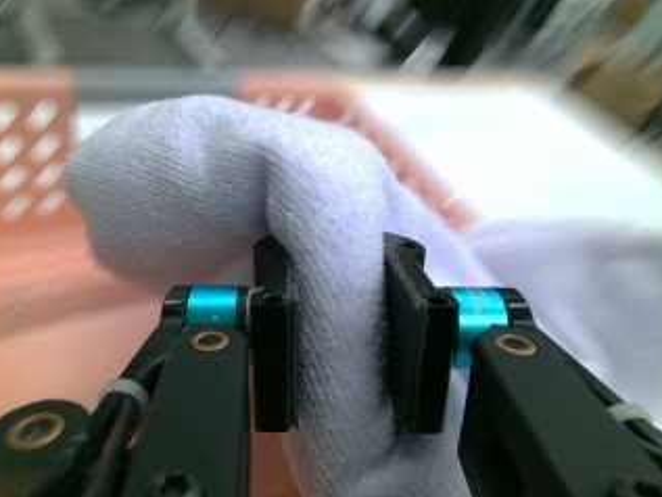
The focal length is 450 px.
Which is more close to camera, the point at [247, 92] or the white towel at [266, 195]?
The white towel at [266, 195], it seems.
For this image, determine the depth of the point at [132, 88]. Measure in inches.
13.6 in from the camera.
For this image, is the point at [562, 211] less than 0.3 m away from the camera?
No
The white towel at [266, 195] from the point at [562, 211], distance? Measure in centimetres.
Best guess: 42.0 cm.
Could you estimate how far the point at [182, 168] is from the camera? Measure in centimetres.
9.3 cm from the camera.
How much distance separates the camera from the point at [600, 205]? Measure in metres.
Its depth is about 0.482 m.
